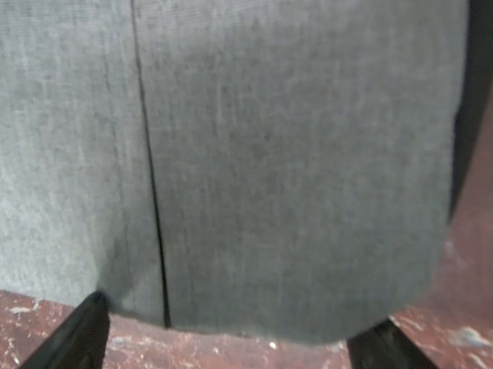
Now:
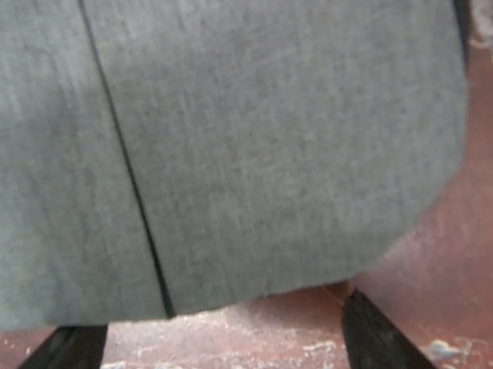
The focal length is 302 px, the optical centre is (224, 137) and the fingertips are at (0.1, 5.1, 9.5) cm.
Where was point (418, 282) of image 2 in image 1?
[462, 260]
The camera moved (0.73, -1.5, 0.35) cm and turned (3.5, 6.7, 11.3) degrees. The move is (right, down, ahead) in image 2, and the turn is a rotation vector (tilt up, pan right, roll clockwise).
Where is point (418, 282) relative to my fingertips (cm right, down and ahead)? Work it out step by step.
Match in image 1: (462, 260)
Lens distortion: small
Without the rotation = (462, 260) rotated by (-3.5, -6.7, -11.3) degrees = (433, 227)
Disparity in y = 227 - 282 = -55 px
Pixels from centre = 227 - 137 = 90 px
Depth = (focal length · move down - pixels from centre · move ahead) / disparity = (302 · (-1.5) - 90 · 0.35) / (-55) = (-453 - 31.5) / (-55) = -484.5 / (-55) = 8.8 cm
Right of the camera ≈ 5.7 cm
Down from the camera ≈ 4.0 cm
From the fingertips = (right, down, depth) - fingertips = (5.7, 4.0, 8.8) - (0.1, 5.1, 9.5) = (5.6, -1.1, -0.7) cm
Between the fingers? no
